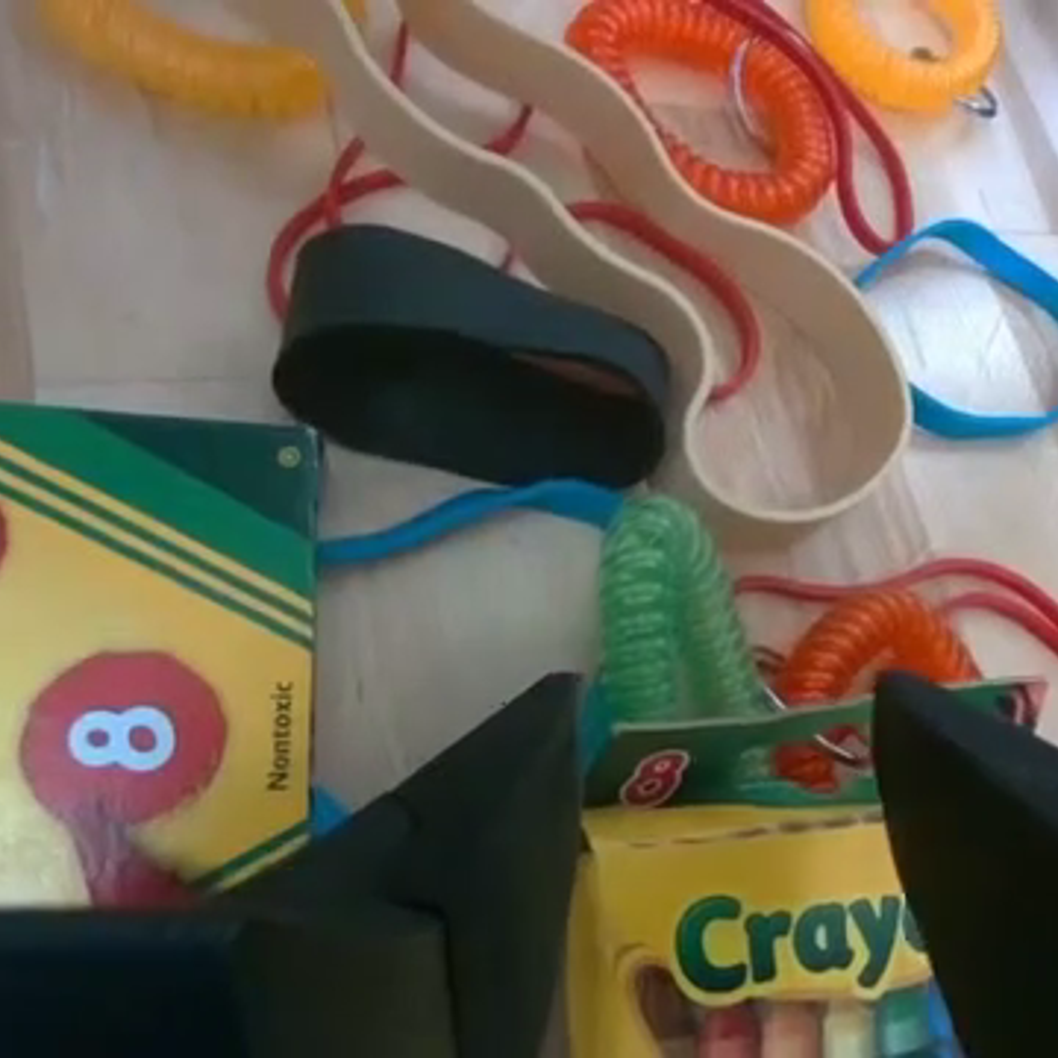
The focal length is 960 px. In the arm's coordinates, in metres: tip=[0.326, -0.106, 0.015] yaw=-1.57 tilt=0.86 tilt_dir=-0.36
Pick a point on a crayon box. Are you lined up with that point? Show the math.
Crayon box: at (794, 880)
Spot straight below the gripper: (721, 715)
Error right in the picture ~ 0.009 m
Error up in the picture ~ -0.018 m
Picture right, in the arm's axes = (cos(yaw), sin(yaw)) = (cos(-1.57), sin(-1.57)) = (0.001, -1.000)
Picture up, in the arm's axes = (-sin(yaw), cos(yaw)) = (1.000, 0.001)
Move = error right * picture right + error up * picture up = 0.009 * (0.001, -1.000) + (-0.018) * (1.000, 0.001) = (-0.018, -0.009) m
Target = tip + move = (0.326, -0.106) + (-0.018, -0.009) = (0.308, -0.115) m
Length of the move = sqrt((-0.018)**2 + (-0.009)**2) = 0.02012 m
Lined up (within 0.02 m)? 0.02012 >= 0.02, so no
